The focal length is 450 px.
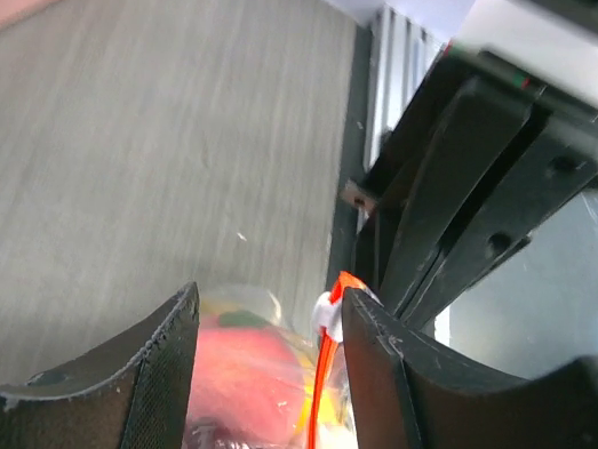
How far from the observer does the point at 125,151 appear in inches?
15.27

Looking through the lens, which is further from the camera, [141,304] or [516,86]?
[141,304]

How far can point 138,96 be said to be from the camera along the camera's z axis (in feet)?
1.347

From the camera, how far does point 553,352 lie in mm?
602

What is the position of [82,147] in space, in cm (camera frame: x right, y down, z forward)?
(-18.1, -6.4, 37.0)

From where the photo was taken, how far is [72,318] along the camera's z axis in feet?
1.072

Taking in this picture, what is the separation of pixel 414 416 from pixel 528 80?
129 mm

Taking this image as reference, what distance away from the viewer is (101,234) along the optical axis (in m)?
0.356

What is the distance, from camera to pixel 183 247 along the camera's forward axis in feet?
1.272

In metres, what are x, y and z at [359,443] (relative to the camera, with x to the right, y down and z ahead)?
(0.016, 0.058, 0.117)

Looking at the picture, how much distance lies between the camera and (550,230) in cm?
68.5

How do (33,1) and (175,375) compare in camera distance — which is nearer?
(175,375)

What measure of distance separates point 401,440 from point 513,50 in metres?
0.133

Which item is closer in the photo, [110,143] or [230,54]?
[110,143]

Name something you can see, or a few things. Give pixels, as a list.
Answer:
- orange-red zipper strip (315, 429)
- pink-red fruit (244, 367)

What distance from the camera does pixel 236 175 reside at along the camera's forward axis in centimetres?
43.8

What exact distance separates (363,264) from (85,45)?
0.343 metres

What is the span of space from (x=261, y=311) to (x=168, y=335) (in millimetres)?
310
